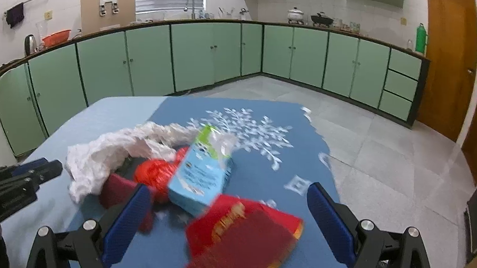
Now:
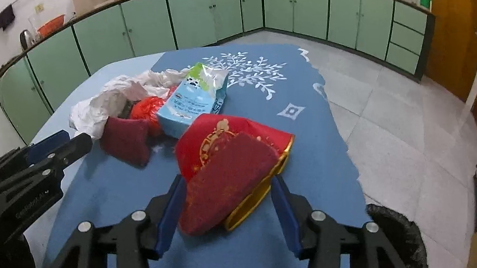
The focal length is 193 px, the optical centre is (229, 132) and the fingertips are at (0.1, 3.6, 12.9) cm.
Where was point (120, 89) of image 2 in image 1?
[124, 145]
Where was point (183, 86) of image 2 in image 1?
[193, 153]
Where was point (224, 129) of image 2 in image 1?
[238, 213]
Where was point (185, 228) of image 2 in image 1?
out of view
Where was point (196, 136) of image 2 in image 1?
[210, 218]
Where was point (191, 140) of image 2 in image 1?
[205, 222]
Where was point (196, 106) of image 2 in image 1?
[206, 178]
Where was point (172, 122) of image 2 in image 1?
[184, 197]
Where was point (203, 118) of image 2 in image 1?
[218, 200]
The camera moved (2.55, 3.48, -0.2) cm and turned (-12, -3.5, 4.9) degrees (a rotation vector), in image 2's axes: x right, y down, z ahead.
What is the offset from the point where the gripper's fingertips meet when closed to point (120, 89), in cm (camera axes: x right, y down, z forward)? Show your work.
Match in image 1: (124, 145)
Lens distortion: too large to triangulate
Depth by eye ≈ 19.9 cm
Right of the camera ≈ -13.0 cm
Down from the camera ≈ -5.1 cm
Offset = (right, down, depth) − fingertips = (-13.0, -5.1, 19.9) − (0.1, 3.6, 12.9) = (-13.1, -8.7, 7.0) cm
Between the fingers? no
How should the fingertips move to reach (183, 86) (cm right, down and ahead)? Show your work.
Match in image 1: (193, 153)
Lens distortion: too large to triangulate
Depth by eye ≈ 21.4 cm
Right of the camera ≈ -5.2 cm
Down from the camera ≈ -5.3 cm
Offset = (right, down, depth) − fingertips = (-5.2, -5.3, 21.4) − (0.1, 3.6, 12.9) = (-5.3, -8.9, 8.5) cm
Between the fingers? no
